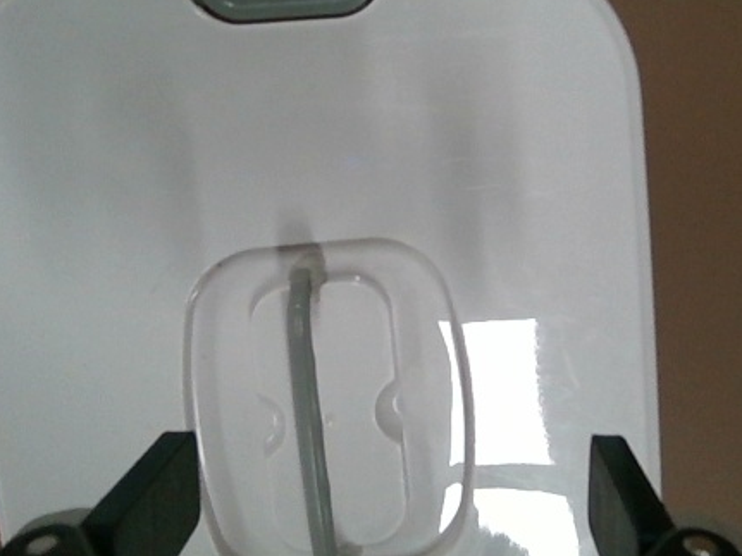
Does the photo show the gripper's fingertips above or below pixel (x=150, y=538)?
above

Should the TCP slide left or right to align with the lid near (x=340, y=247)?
left

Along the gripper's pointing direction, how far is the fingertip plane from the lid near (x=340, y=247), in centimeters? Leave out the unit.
6.5

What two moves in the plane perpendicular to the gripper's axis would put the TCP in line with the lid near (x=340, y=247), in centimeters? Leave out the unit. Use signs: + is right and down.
[-2.2, -4.7]

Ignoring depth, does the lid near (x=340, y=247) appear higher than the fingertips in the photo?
yes

